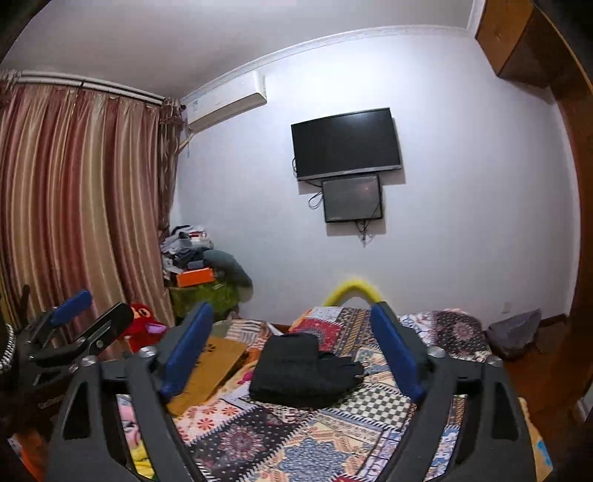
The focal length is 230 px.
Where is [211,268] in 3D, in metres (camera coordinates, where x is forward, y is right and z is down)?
(1.638, -0.585, 0.176)

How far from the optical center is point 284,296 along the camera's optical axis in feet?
5.968

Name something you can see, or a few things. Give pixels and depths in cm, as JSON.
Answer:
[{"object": "brown cardboard sheet", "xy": [211, 367], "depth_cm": 78.7}]

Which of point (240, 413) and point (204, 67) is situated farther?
point (204, 67)

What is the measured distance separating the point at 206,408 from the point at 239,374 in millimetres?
275

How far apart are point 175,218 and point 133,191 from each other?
2.064 ft

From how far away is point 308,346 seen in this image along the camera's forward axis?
65.1 centimetres

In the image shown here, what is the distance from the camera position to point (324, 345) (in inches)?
28.62

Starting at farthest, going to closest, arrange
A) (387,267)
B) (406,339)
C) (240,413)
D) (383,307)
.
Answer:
(387,267)
(240,413)
(383,307)
(406,339)

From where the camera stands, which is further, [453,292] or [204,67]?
[204,67]

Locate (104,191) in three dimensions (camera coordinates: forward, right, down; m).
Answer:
(1.311, -1.437, -0.410)

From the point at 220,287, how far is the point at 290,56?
2042mm

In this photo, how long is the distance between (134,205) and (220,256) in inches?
33.48

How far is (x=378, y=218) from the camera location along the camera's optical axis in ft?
4.539

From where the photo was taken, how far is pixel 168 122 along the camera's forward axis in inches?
70.89

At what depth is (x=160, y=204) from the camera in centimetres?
188.8

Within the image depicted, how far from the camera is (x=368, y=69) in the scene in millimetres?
1254

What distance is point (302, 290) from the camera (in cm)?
174.7
